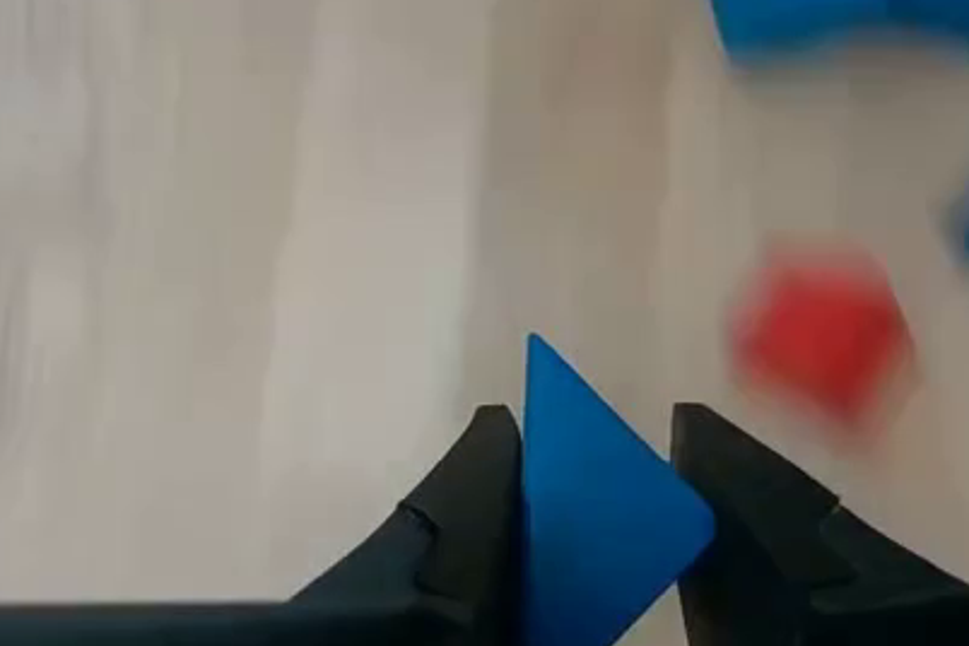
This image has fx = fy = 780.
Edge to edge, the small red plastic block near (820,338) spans 3.8 cm.
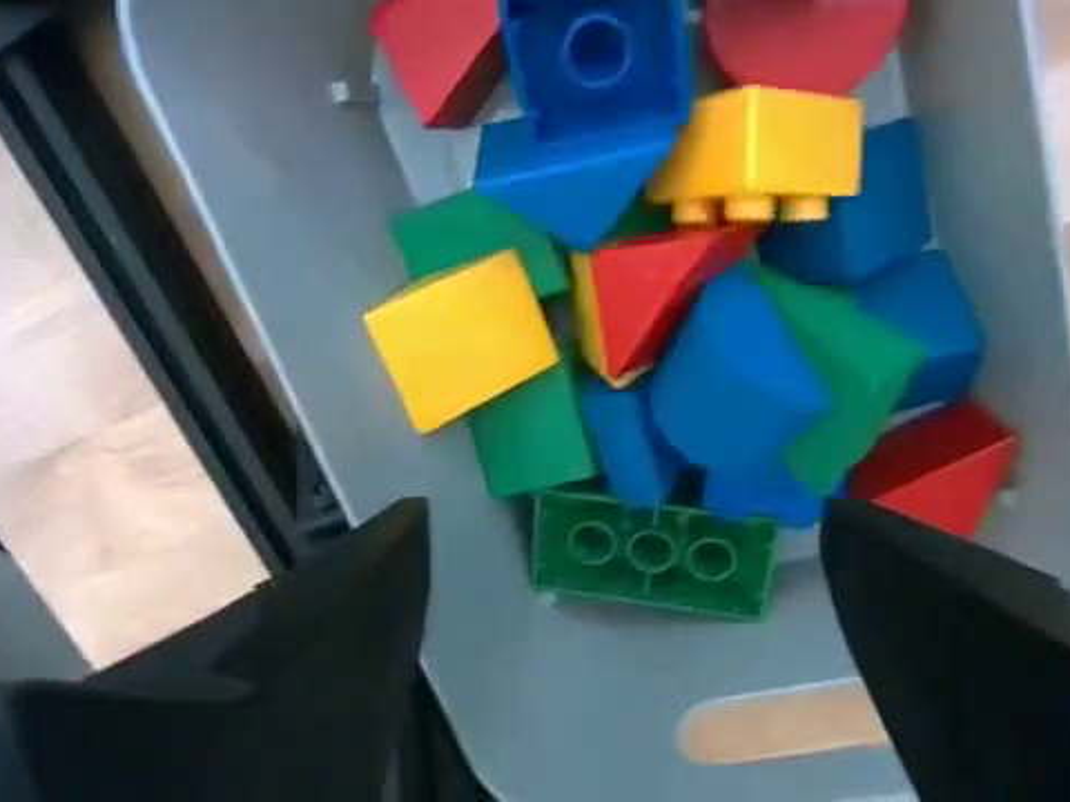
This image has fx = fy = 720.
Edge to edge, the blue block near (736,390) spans 3.5 cm.
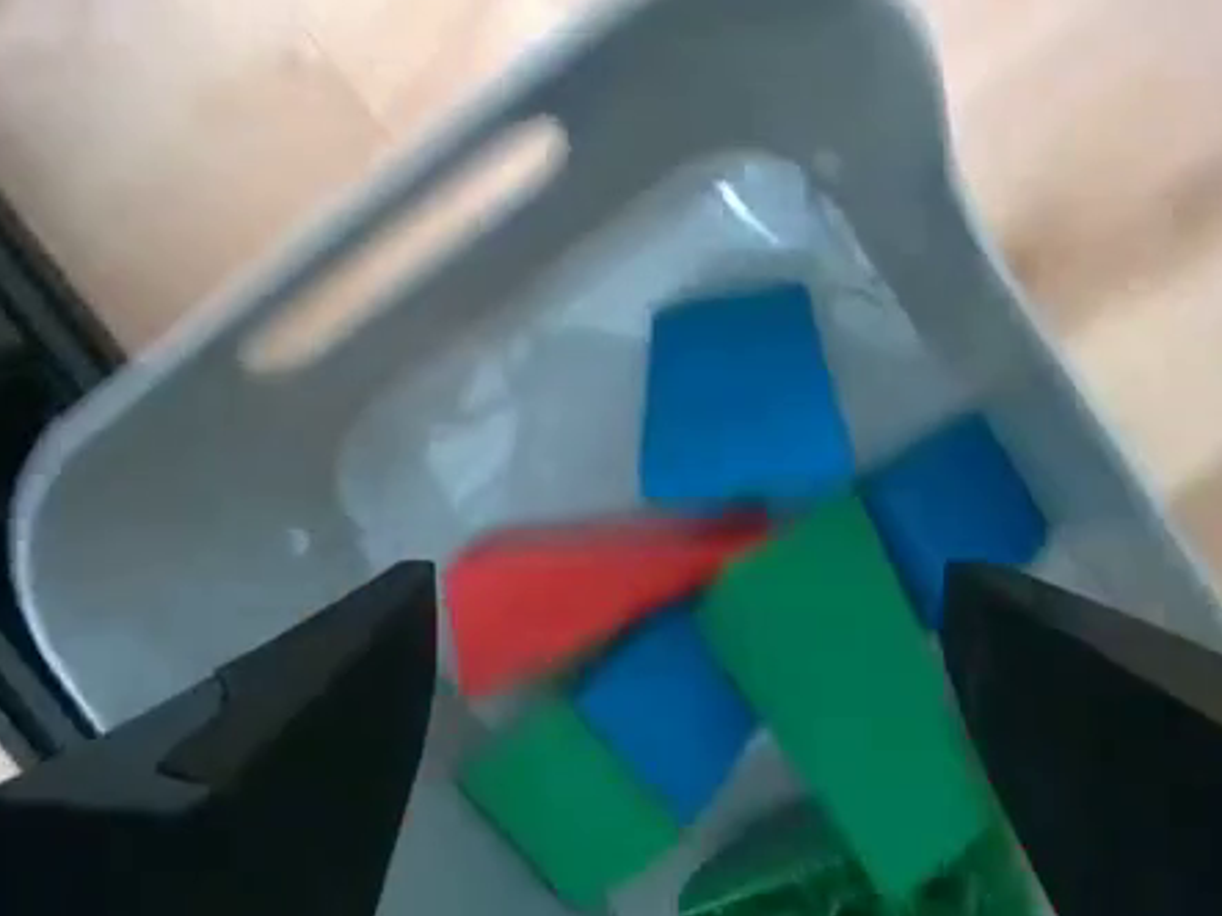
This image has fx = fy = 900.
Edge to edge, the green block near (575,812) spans 3.9 cm.
